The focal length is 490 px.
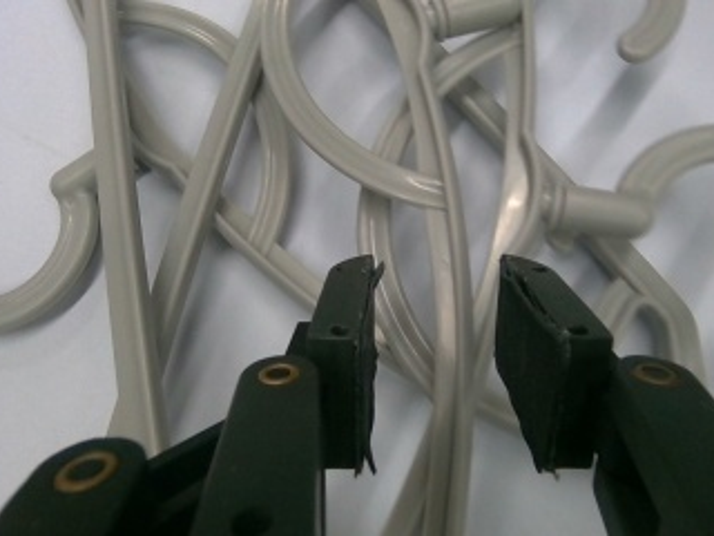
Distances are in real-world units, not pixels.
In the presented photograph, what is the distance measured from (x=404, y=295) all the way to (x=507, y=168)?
4.9cm

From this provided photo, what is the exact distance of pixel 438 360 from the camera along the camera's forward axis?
11.3cm

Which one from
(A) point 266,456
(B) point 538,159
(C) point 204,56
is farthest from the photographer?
(C) point 204,56

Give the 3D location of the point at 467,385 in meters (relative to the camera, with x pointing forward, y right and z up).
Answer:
(0.111, 0.026, -0.027)

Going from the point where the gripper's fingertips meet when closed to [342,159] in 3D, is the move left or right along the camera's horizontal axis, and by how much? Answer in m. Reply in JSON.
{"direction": "left", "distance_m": 0.020}

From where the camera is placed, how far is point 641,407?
6.0cm

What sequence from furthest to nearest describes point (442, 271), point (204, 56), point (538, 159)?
1. point (204, 56)
2. point (538, 159)
3. point (442, 271)

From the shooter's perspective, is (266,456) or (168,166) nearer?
(266,456)

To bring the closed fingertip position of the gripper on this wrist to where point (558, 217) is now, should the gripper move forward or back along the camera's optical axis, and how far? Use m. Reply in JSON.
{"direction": "forward", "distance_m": 0.024}

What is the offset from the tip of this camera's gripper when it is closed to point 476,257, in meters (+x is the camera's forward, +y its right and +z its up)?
(0.041, 0.022, 0.011)

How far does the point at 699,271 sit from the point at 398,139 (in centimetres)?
10.5

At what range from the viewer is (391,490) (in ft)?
0.457

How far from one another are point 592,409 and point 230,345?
0.112m

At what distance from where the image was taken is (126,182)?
156 mm

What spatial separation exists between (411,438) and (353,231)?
0.068 metres

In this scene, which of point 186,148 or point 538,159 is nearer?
point 538,159

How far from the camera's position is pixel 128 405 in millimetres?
126

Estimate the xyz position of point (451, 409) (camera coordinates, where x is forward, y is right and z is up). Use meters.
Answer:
(0.110, 0.022, -0.033)

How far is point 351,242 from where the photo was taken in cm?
16.1

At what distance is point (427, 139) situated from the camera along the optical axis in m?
0.130

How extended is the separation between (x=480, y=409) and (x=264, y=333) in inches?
2.75

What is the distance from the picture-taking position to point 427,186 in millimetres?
122

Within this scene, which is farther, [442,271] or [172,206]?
[172,206]

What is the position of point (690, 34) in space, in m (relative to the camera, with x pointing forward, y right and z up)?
(0.171, 0.124, 0.087)

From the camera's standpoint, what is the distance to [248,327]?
0.511 ft

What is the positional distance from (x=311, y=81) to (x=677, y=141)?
12.5 cm

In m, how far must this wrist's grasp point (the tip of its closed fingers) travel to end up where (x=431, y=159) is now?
0.039
